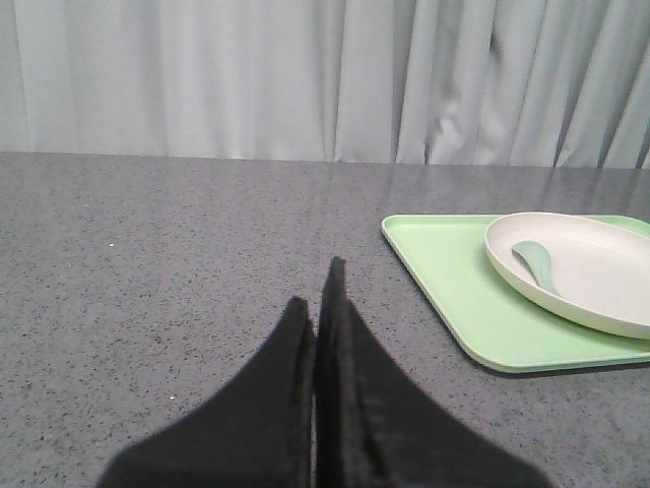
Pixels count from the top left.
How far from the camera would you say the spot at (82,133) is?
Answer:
71.3 centimetres
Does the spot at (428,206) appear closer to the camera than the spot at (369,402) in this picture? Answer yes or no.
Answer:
no
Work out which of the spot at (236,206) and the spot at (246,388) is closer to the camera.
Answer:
the spot at (246,388)
